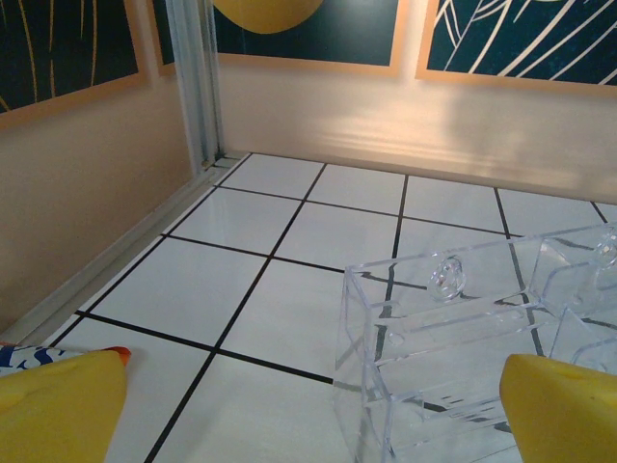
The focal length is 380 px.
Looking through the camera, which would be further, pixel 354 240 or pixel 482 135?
pixel 482 135

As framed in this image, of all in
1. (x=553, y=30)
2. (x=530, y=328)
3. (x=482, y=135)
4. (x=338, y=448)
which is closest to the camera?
(x=338, y=448)

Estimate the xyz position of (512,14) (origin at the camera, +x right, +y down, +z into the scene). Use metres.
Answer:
(0.207, -0.220, 0.379)

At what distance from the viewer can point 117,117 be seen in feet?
1.23

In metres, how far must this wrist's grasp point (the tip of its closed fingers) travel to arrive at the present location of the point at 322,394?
0.14

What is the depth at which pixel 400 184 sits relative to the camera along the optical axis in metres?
0.43

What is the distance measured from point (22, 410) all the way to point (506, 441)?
21.4 centimetres

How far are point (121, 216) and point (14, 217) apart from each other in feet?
0.35

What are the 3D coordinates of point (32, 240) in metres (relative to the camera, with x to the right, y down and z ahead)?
(-0.214, 0.005, 0.295)

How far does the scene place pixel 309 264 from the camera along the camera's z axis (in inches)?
12.31

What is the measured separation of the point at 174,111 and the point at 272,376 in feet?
1.19

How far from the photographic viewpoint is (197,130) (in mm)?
502

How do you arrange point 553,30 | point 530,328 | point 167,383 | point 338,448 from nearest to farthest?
1. point 338,448
2. point 167,383
3. point 530,328
4. point 553,30

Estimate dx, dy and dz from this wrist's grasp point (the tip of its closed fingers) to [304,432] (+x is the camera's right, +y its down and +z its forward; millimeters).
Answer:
(-3, 69, 104)

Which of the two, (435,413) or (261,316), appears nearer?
(435,413)

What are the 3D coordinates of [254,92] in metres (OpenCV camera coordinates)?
(-0.068, -0.183, 0.492)

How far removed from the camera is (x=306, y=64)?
0.46m

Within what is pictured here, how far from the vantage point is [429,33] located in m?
0.41

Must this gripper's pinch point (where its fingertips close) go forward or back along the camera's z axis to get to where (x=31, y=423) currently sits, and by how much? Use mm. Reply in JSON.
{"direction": "back", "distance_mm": 30}

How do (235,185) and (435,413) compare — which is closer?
(435,413)

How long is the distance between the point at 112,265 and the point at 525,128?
446mm

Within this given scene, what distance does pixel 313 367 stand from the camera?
0.23 m

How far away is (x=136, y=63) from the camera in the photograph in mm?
395

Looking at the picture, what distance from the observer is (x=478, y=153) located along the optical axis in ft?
1.49

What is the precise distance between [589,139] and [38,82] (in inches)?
21.01

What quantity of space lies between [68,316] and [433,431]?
24.2cm

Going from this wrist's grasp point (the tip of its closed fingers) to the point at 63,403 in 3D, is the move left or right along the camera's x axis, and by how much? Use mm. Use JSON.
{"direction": "left", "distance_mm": 48}
